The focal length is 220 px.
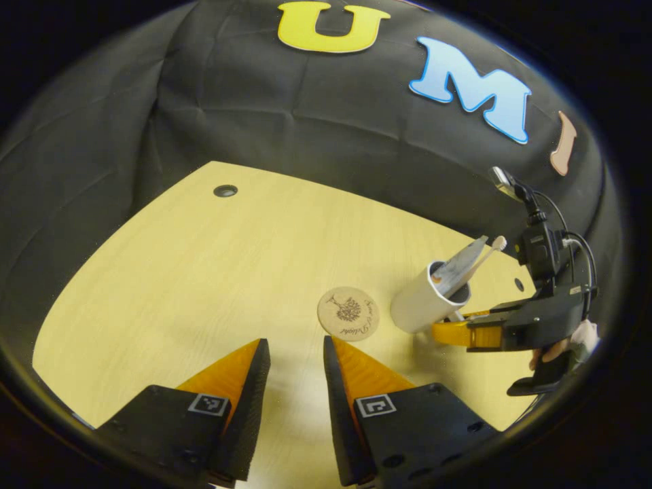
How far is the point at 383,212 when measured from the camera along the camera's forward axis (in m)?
0.594

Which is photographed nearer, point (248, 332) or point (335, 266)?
point (248, 332)

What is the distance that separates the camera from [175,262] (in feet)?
1.061

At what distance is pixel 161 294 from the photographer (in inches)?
10.74

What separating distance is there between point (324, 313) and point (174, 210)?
42.3cm

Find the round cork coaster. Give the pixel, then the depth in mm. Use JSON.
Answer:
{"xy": [348, 313], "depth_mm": 341}

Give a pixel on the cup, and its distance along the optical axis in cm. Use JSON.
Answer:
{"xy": [418, 306], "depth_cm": 29.6}

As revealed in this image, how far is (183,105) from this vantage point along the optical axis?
51.4 cm

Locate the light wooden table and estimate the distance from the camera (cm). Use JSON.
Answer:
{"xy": [177, 284], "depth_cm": 29.5}

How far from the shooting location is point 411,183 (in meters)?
0.621

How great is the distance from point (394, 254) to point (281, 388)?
37.6cm

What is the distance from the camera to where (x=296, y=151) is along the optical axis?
2.033 feet

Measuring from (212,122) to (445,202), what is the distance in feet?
2.775

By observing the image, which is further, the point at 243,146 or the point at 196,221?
the point at 243,146

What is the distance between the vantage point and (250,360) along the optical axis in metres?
0.109

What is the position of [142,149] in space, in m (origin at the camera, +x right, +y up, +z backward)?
(-0.746, 0.473, -0.580)

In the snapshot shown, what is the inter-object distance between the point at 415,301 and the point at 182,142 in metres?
0.950

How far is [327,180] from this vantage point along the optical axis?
0.673m

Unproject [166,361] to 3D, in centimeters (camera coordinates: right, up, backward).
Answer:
(-21.6, -19.1, -20.1)

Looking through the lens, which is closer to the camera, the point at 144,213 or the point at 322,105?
the point at 144,213
